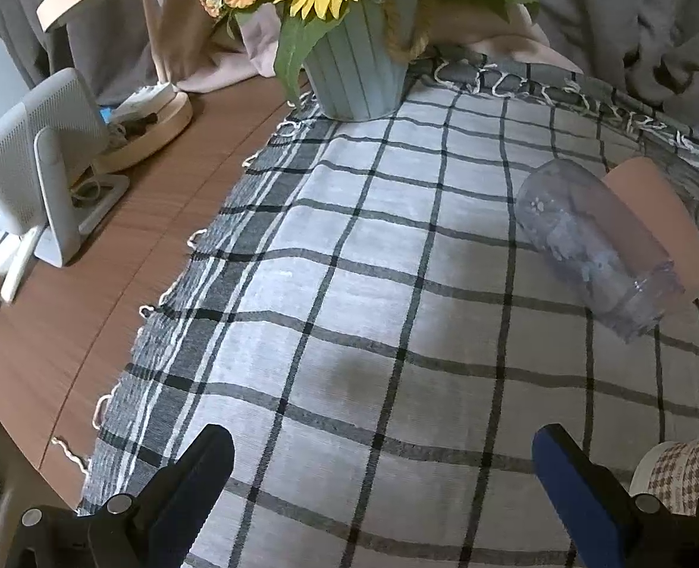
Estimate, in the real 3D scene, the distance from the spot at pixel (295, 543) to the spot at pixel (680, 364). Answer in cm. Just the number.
27.9
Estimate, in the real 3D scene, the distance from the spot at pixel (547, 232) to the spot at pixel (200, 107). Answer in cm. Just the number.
52.7
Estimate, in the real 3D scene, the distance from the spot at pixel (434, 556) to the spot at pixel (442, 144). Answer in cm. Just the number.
34.1
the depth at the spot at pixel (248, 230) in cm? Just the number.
29.1
